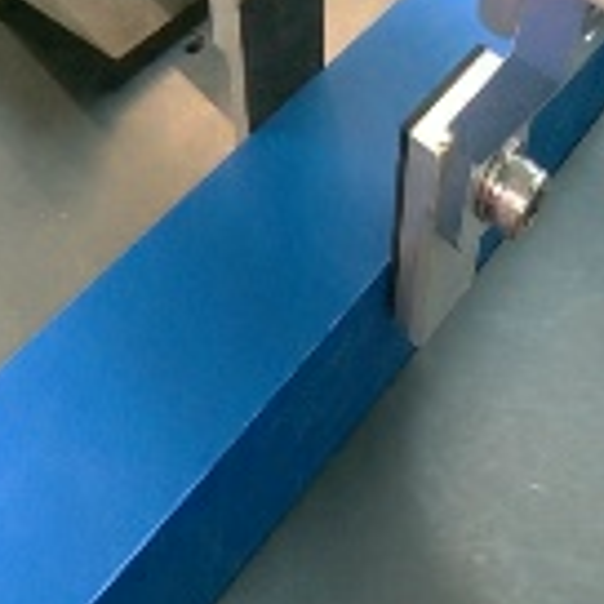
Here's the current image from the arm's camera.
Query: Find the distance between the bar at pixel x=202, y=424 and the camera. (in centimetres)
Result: 11.1 cm
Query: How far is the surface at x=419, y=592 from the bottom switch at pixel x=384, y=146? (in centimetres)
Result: I don't see any bottom switch in this image.
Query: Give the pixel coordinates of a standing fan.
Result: I can't tell, because I don't see any standing fan.
